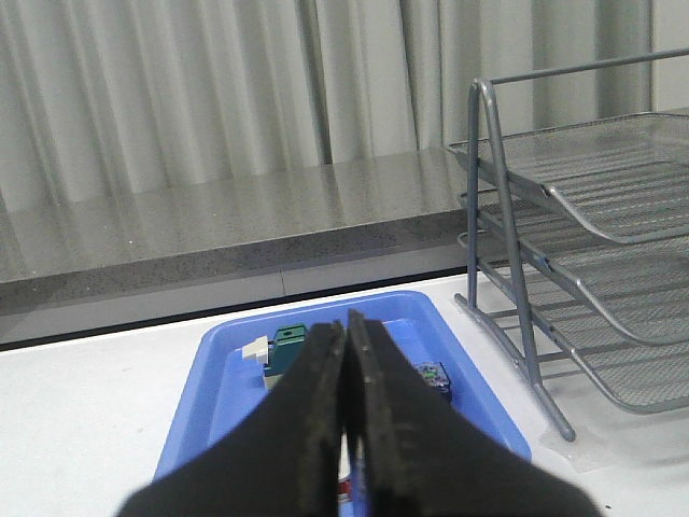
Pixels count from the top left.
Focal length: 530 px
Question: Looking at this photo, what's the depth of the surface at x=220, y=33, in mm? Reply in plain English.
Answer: The range from the camera to the surface at x=220, y=33 is 1246 mm.

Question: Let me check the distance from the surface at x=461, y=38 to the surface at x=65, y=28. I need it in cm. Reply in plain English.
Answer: The surface at x=461, y=38 and the surface at x=65, y=28 are 92.2 cm apart.

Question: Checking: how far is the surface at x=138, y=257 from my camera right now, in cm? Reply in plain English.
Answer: From where the picture was taken, the surface at x=138, y=257 is about 71.0 cm away.

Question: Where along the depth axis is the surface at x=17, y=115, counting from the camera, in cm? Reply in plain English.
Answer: From the lens, the surface at x=17, y=115 is about 124.6 cm away.

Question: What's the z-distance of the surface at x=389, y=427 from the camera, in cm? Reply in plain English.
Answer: The camera sees the surface at x=389, y=427 at a depth of 7.3 cm.

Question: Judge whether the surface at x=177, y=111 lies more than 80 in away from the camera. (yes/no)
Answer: No.

